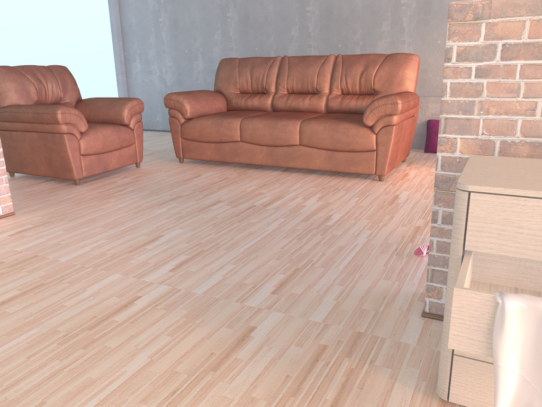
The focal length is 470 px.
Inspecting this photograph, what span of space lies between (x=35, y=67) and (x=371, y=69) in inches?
116

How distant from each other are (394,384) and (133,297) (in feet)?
3.51

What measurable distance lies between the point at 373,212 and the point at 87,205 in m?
1.89

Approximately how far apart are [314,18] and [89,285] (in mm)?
4256

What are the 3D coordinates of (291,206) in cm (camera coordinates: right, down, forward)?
(14, 2, 305)

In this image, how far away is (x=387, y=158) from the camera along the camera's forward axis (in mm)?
3543

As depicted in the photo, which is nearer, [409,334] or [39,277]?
[409,334]

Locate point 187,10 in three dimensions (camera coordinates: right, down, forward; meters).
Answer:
(-1.07, -2.45, 5.98)

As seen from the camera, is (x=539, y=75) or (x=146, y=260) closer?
(x=539, y=75)

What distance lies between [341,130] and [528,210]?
2.66m

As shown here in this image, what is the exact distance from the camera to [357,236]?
250 centimetres

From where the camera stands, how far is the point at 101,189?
357 centimetres

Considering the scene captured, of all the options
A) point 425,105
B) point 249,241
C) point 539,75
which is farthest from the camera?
point 425,105

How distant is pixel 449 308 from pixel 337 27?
4563 mm

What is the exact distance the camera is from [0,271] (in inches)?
84.9

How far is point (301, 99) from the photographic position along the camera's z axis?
4.37m

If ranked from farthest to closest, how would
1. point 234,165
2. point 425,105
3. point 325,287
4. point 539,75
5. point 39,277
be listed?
point 425,105 > point 234,165 > point 39,277 > point 325,287 > point 539,75

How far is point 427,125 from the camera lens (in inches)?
188

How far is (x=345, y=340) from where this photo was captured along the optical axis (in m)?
1.57

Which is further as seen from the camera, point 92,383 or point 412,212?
point 412,212

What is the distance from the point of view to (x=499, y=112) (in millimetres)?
1421

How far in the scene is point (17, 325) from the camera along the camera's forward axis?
170cm

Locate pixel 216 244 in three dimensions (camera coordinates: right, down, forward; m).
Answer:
(-0.28, 0.21, 2.44)
